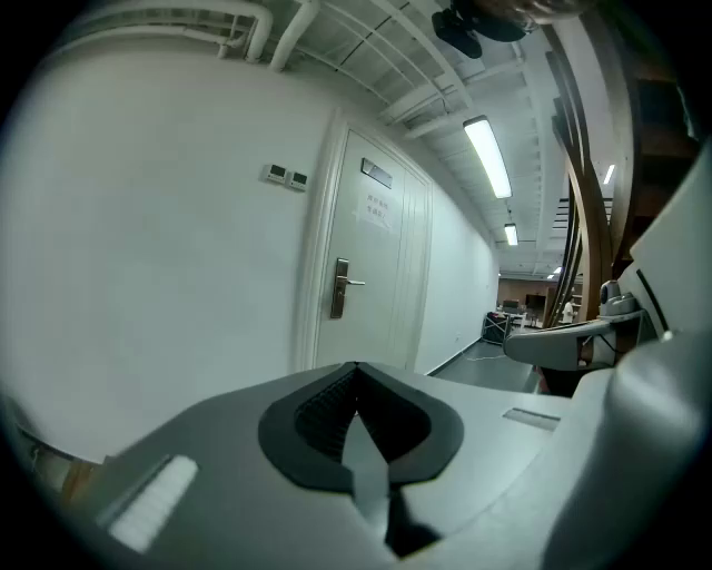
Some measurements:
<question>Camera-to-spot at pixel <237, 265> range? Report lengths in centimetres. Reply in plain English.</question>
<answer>About 60.9 cm.</answer>
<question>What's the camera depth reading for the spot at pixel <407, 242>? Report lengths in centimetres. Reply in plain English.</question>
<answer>127.2 cm or so.</answer>
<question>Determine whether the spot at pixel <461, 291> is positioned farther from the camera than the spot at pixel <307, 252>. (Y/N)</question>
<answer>Y</answer>
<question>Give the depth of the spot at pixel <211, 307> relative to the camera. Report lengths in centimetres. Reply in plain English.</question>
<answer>Roughly 55.1 cm.</answer>
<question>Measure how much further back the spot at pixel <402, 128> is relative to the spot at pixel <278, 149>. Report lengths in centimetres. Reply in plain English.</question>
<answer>About 55.8 cm further away.</answer>
